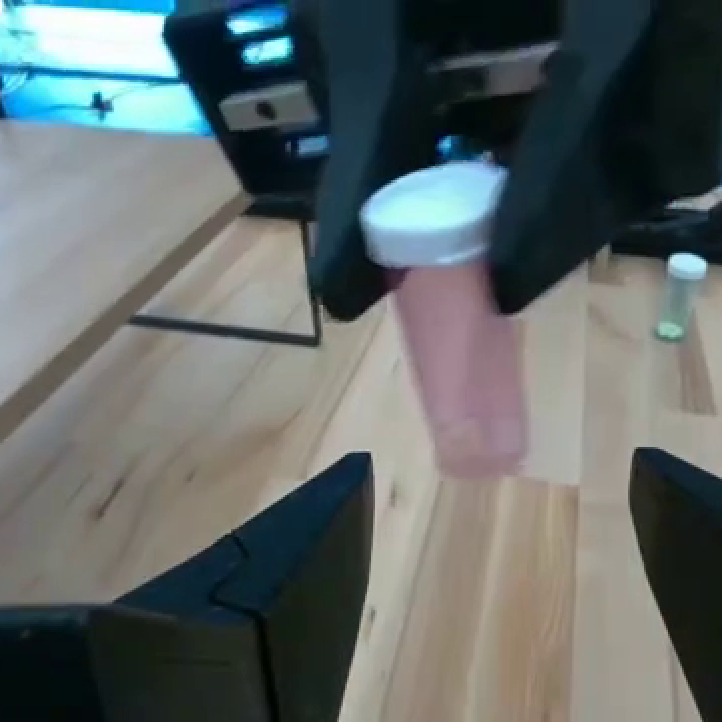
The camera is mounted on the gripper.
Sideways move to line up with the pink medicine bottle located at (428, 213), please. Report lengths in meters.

Left 0.012 meters.

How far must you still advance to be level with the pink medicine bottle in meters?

Roughly 0.013 meters.

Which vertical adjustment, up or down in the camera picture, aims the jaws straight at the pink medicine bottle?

Up.

